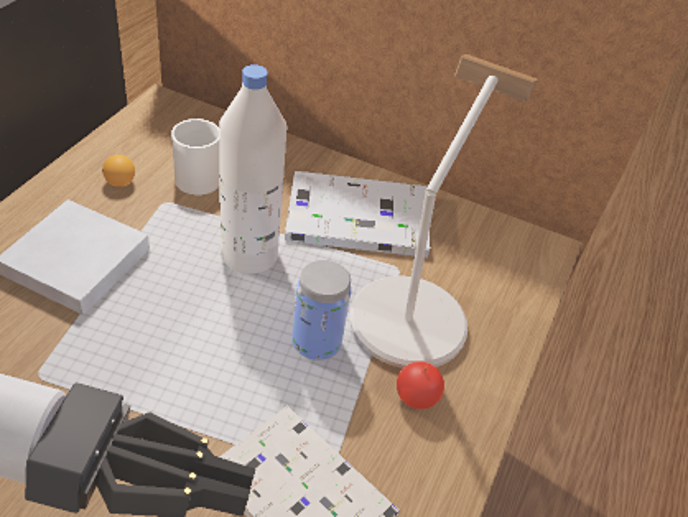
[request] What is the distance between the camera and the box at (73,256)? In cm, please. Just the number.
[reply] 102.9
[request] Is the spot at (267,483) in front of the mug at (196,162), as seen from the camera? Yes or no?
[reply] yes
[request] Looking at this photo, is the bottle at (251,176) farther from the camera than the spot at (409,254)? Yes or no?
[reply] no
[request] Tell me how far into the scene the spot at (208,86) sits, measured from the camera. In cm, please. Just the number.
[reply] 141.7
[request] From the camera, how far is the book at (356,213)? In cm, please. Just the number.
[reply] 118.5
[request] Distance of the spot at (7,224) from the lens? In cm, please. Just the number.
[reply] 110.3
